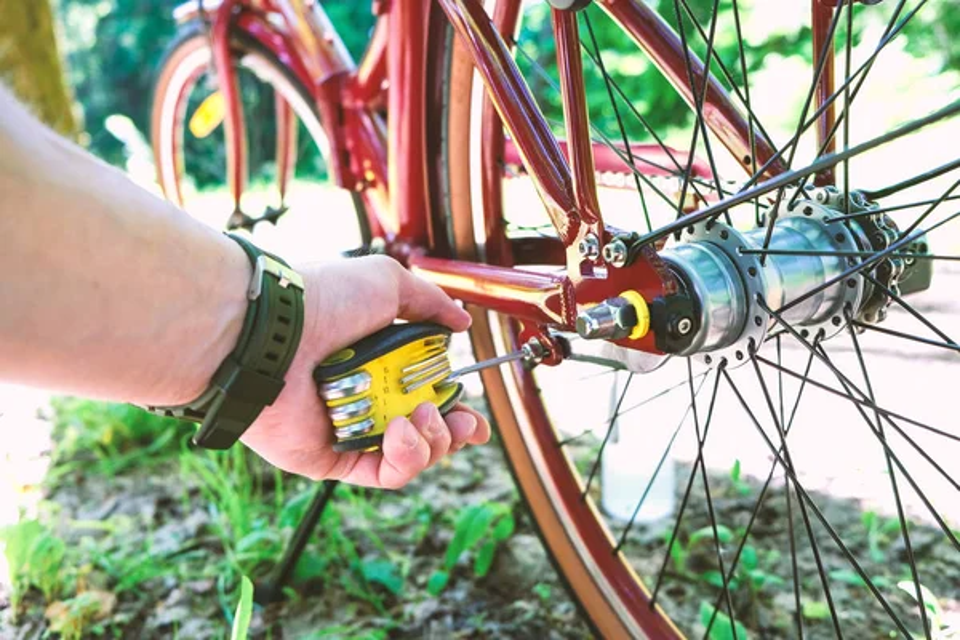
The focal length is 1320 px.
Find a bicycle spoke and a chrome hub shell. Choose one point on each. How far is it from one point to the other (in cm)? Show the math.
Bicycle spoke: at (892, 477), depth ≈ 52.4 cm
Chrome hub shell: at (767, 280), depth ≈ 48.6 cm
Difference across the image ≈ 9.6 cm
Depth difference = 52.4 - 48.6 = 3.8 cm
Total distance = √(difference across the image² + depth difference²) = √(9.6² + 3.8²) = 10.3 cm
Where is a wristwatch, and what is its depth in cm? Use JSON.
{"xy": [250, 354], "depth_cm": 46.6}
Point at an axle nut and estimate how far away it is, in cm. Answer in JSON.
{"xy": [615, 319], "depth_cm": 49.2}
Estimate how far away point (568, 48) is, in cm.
50.7
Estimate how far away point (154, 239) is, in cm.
43.8
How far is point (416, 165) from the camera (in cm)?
65.7
